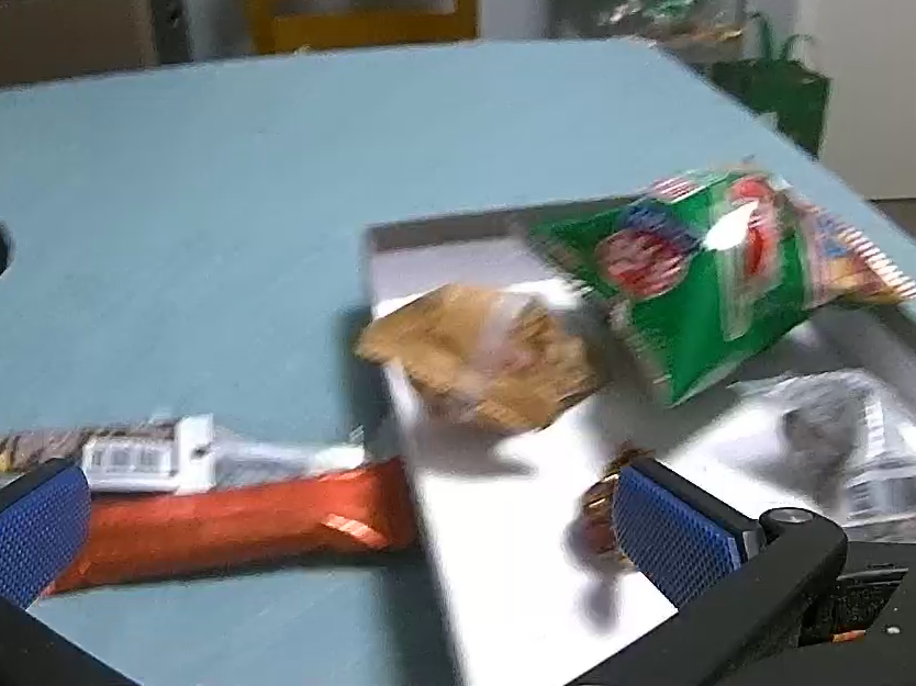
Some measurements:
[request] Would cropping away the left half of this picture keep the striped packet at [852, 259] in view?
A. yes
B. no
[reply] A
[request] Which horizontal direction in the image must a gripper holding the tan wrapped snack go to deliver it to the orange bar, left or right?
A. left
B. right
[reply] A
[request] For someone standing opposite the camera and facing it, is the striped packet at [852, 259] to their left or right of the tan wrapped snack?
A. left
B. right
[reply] A
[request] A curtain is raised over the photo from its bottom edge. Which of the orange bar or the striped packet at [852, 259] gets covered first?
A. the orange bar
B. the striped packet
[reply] A
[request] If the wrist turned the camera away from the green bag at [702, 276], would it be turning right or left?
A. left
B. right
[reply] A
